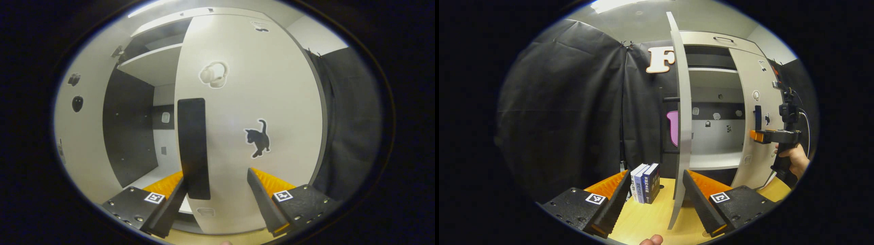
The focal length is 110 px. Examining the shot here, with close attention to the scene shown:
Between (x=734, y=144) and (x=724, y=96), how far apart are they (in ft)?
1.183

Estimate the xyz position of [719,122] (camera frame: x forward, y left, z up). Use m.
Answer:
(0.579, -0.393, 0.009)

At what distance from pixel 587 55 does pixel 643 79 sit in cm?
43.3

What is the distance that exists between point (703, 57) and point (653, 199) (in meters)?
0.960

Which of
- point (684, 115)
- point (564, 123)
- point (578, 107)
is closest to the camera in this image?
point (684, 115)

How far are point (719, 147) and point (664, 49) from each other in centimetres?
88.2

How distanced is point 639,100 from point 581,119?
408mm

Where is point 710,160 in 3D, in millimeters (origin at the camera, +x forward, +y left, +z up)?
(424, -249, -190)

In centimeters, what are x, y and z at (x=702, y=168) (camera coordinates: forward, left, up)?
(36.1, -18.0, -19.4)

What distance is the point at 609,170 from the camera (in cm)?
62.0

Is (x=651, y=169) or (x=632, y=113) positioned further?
(x=632, y=113)

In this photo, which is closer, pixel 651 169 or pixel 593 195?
pixel 593 195

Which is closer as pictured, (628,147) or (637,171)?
(637,171)

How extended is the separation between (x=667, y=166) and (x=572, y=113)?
2.305 ft

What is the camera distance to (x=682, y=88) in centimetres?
12.9

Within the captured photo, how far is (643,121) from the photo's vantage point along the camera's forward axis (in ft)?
2.397

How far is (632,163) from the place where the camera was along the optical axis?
0.722 m

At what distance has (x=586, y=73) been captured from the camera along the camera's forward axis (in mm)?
414

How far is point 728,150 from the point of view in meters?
0.550

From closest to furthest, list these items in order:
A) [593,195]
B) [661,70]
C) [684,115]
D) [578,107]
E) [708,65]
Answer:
1. [593,195]
2. [684,115]
3. [578,107]
4. [708,65]
5. [661,70]

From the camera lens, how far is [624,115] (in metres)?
0.704

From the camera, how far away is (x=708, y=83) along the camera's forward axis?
0.523 metres

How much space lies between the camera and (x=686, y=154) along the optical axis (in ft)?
0.439
